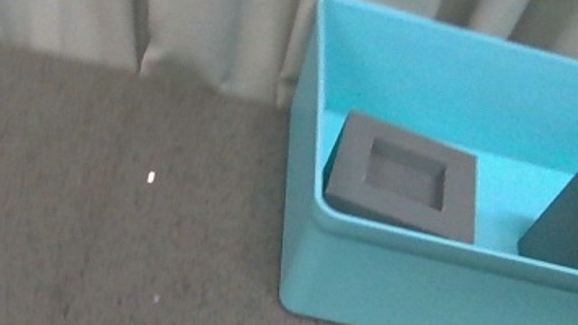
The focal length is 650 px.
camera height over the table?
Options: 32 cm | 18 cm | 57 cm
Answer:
32 cm
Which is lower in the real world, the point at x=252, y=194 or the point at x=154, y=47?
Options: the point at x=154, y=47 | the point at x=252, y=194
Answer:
the point at x=252, y=194
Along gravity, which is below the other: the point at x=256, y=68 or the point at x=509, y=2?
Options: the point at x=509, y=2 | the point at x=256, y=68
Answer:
the point at x=256, y=68
